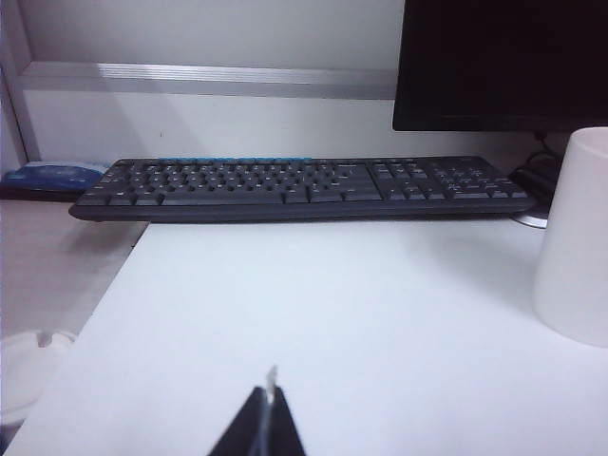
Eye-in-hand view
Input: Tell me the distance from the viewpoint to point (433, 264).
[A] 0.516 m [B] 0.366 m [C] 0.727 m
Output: B
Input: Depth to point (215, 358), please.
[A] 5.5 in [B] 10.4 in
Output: B
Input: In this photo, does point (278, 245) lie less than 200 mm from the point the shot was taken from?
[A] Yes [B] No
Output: B
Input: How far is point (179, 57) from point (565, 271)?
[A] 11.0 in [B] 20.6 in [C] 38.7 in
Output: B
